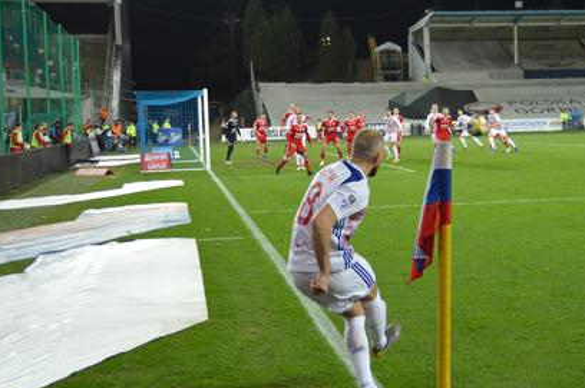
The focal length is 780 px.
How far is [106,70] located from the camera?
55057mm

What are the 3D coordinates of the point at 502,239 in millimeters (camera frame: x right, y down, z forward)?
(2827, 617, 10392)

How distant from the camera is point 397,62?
75.6 metres

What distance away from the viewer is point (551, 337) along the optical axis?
19.3ft

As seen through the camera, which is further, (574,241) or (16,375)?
(574,241)

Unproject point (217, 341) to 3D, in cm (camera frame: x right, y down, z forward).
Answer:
(-59, 116, 622)

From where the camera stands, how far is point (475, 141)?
37036 millimetres

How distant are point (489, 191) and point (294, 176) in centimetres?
731

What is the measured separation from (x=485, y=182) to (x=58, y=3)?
172ft

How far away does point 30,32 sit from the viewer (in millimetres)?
26326

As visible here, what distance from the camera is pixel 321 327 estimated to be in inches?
256

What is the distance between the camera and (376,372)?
5.29 m

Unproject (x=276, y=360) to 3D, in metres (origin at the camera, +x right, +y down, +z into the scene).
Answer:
(-0.12, 1.20, 5.68)

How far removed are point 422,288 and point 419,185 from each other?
1119cm

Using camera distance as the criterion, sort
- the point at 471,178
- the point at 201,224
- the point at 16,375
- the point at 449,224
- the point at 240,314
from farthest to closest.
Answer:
the point at 471,178 > the point at 201,224 > the point at 240,314 > the point at 16,375 > the point at 449,224

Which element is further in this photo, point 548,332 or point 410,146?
point 410,146

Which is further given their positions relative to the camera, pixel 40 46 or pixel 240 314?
pixel 40 46

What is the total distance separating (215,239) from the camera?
1137 cm

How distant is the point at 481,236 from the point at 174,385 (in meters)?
6.44

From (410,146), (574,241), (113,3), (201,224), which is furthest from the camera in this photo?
(113,3)

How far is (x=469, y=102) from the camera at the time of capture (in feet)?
198

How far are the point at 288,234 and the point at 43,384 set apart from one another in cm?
654

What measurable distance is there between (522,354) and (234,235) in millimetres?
6734
